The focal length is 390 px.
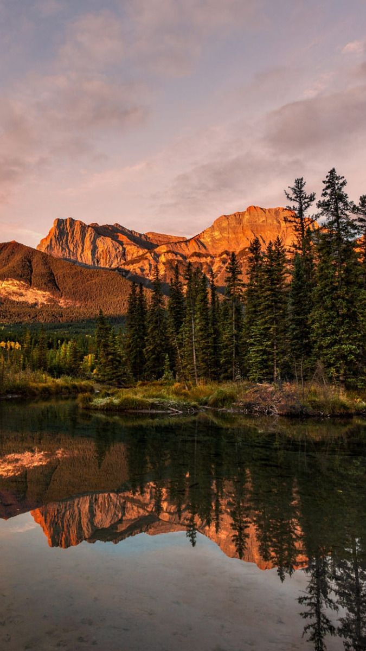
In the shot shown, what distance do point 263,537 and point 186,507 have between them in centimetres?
223

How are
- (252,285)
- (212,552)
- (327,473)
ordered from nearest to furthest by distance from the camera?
(212,552), (327,473), (252,285)

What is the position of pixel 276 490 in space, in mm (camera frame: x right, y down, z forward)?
(2507, 4399, 10422)

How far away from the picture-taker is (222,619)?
468 centimetres

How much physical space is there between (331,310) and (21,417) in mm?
26109

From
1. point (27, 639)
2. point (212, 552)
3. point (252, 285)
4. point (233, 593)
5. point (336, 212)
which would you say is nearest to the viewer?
point (27, 639)

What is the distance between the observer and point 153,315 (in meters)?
59.1

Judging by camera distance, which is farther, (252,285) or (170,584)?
(252,285)

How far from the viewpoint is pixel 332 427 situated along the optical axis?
22.7m

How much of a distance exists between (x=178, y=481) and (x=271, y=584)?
229 inches

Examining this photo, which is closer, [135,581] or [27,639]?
[27,639]

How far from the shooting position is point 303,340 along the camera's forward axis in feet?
125

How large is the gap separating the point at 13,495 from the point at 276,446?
35.3ft

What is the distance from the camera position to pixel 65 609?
4.87 metres

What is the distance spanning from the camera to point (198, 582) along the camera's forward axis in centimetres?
569

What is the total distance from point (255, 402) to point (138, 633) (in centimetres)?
2864

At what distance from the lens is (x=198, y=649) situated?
4059 mm

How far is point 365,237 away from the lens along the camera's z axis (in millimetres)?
43656

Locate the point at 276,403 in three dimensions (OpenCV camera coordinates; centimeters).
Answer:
(725, 605, 3033)

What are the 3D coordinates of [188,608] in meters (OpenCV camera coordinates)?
(0.08, 3.57, 4.91)

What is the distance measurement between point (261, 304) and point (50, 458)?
3169 centimetres

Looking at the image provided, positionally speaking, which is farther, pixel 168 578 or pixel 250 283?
pixel 250 283

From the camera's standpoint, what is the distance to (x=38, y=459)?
14.2m
